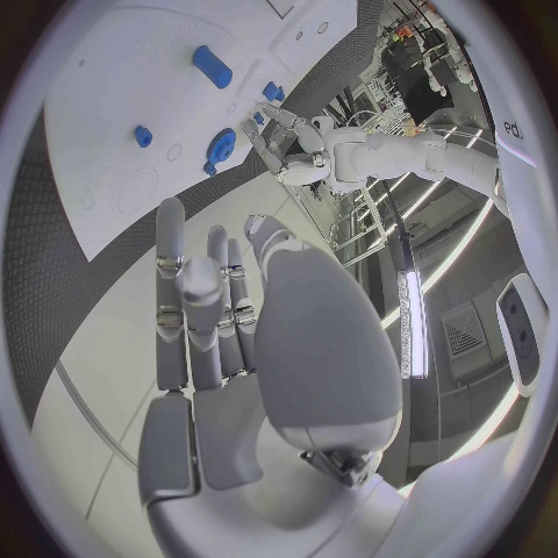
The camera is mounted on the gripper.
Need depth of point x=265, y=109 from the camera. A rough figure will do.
About 22 cm
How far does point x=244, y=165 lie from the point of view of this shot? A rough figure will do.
About 44 cm
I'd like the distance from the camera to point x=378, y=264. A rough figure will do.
About 242 cm
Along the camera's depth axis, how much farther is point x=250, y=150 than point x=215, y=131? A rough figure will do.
About 18 cm
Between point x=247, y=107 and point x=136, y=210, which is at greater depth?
Point x=247, y=107
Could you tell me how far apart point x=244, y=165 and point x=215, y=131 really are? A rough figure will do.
About 25 cm
